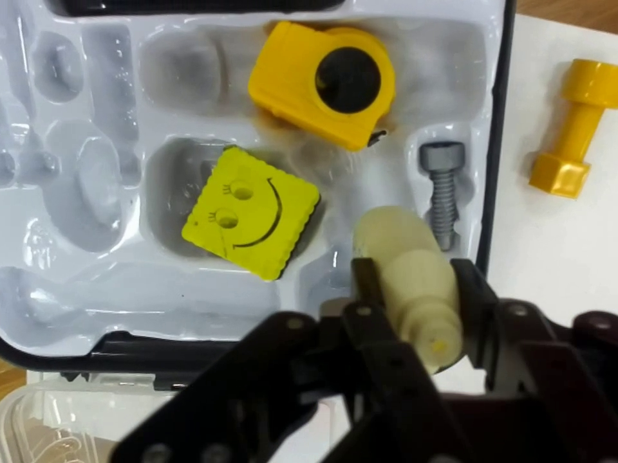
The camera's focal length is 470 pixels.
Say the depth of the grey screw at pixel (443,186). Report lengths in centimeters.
22 centimeters
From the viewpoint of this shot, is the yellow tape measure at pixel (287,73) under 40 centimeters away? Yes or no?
yes
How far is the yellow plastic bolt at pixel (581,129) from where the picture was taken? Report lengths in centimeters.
24 centimeters
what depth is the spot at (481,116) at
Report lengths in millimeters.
209 millimeters
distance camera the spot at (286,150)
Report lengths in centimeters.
23 centimeters
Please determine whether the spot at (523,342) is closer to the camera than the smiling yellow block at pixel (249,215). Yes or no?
yes
